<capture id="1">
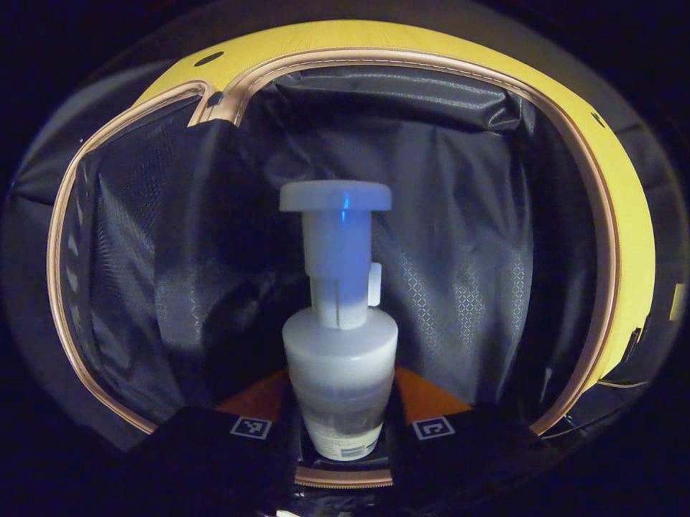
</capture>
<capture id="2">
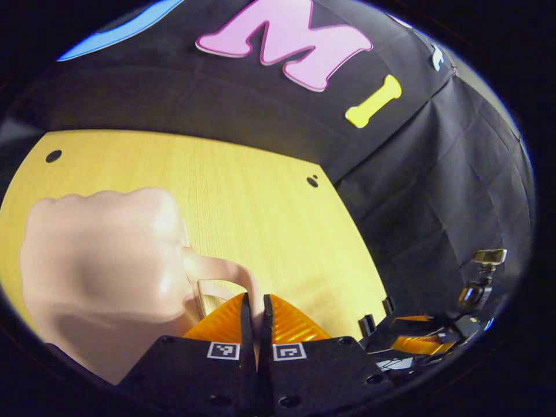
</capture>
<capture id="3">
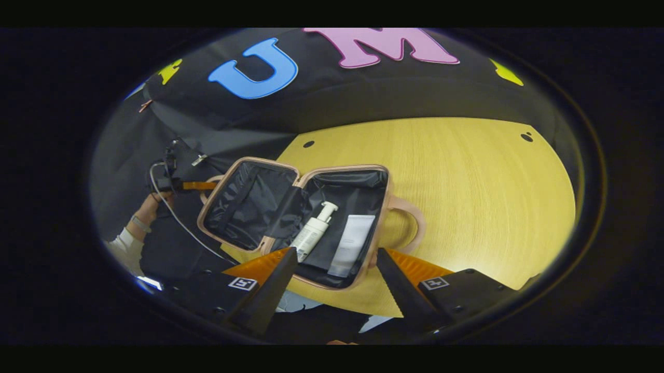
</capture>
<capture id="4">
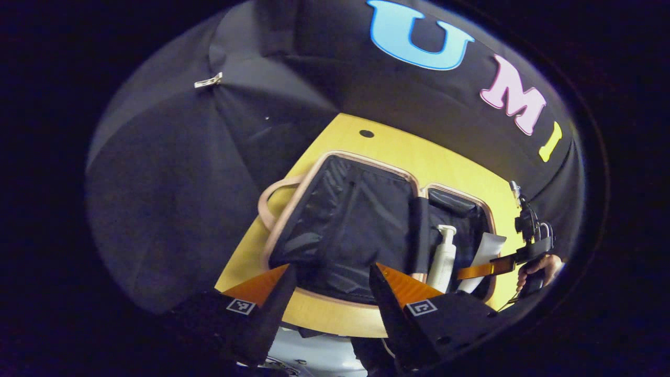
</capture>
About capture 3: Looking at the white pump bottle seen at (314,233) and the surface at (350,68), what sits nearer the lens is the white pump bottle seen at (314,233).
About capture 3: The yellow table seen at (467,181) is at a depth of 29.0 centimetres.
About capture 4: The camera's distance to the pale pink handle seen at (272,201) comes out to 32.1 centimetres.
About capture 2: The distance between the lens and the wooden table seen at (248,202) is 46.3 centimetres.
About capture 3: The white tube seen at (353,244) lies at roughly 30.0 centimetres from the camera.
